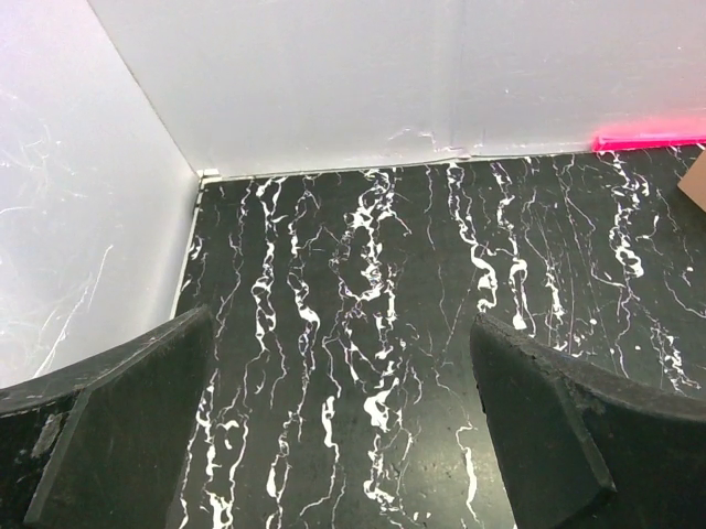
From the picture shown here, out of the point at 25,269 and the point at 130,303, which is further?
the point at 130,303

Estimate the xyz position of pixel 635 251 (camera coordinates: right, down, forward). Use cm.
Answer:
(35.0, -1.9, 51.5)

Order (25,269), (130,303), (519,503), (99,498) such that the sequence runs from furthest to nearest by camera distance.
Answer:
(130,303) → (25,269) → (519,503) → (99,498)

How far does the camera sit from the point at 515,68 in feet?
1.738

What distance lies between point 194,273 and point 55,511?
53.7 cm

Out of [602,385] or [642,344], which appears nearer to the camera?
[602,385]

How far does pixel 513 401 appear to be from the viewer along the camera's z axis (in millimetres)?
109

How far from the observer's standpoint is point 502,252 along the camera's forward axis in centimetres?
53.9

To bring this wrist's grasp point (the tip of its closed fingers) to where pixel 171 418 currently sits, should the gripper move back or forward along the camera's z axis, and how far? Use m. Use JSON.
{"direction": "back", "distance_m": 0.035}

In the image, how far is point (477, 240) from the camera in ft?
1.812

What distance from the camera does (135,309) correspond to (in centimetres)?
52.4

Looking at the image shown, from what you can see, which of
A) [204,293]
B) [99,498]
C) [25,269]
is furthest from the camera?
[204,293]

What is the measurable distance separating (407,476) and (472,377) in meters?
0.123

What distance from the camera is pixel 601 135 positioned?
60.2 centimetres

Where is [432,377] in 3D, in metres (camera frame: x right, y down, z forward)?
(0.096, 0.120, 0.471)

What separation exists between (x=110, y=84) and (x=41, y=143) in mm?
141

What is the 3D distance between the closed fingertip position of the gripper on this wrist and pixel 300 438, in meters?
0.350

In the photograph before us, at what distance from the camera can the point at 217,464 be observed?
0.454 meters

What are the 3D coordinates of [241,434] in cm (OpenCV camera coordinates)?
(-11.2, 18.1, 46.7)

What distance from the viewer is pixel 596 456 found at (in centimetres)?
7.3

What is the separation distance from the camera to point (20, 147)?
0.372m

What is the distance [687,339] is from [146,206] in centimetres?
64.9

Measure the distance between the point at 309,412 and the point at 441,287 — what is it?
0.213 m

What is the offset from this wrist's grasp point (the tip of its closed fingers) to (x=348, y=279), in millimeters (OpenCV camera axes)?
(6, -4, 399)

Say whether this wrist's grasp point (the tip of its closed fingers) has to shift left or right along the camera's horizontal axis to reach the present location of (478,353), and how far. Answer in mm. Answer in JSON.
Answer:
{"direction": "right", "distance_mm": 44}

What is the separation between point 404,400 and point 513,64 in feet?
1.384

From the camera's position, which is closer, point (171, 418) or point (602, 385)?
point (602, 385)
